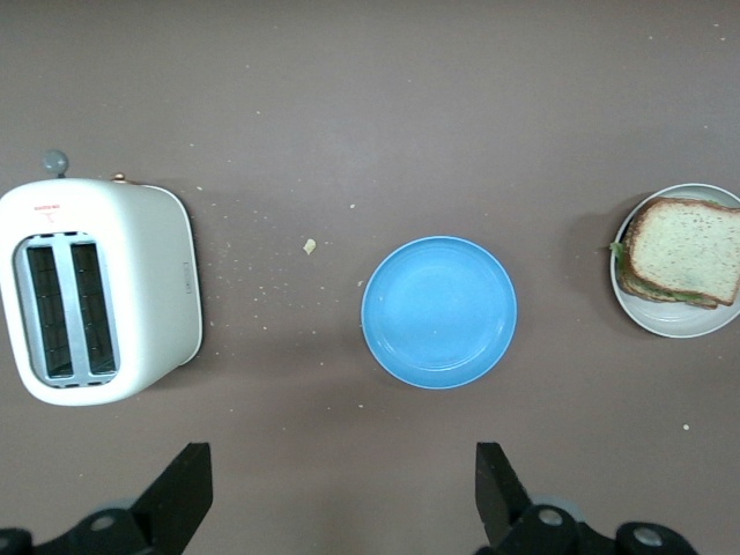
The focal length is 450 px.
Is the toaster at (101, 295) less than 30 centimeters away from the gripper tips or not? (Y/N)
N
